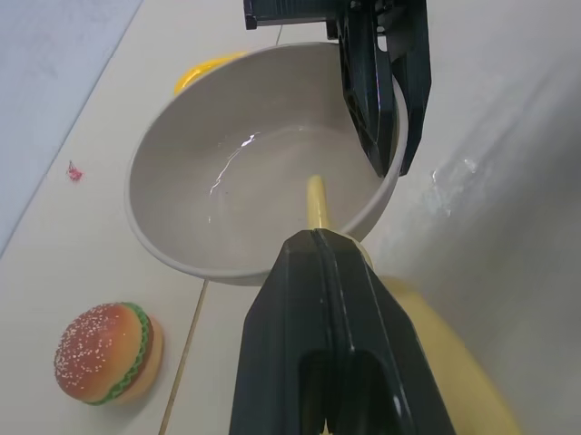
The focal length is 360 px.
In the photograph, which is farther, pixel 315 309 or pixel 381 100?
pixel 381 100

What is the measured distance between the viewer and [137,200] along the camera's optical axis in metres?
0.15

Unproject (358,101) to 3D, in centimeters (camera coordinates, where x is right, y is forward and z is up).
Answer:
(2.7, 14.4, 4.7)

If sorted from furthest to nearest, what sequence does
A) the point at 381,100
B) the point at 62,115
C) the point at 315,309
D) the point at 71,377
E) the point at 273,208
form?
the point at 62,115 > the point at 71,377 > the point at 273,208 > the point at 381,100 > the point at 315,309

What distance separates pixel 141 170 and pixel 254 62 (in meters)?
0.08

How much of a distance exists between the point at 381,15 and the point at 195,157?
0.363 feet

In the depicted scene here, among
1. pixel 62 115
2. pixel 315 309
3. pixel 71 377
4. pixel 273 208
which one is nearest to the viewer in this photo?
pixel 315 309

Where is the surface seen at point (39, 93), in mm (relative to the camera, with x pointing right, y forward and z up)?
(-422, 599, 211)

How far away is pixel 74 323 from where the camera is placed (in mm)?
331

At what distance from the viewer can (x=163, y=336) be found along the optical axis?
36.9 centimetres

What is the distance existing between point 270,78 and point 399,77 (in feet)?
0.24

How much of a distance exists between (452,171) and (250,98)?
24.5cm

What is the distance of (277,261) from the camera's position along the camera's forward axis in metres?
0.07

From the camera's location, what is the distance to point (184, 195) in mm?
182

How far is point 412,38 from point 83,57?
2.349ft

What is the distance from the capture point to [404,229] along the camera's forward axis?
1.129ft

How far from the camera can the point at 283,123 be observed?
20.2 cm

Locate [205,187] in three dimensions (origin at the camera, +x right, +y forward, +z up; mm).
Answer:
(-45, 193, 17)

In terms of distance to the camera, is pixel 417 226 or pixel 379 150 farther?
pixel 417 226

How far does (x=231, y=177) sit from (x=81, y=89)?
2.027 ft

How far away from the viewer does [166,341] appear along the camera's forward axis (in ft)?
1.20

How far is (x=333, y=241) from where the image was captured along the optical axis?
78mm

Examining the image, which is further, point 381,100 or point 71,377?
point 71,377
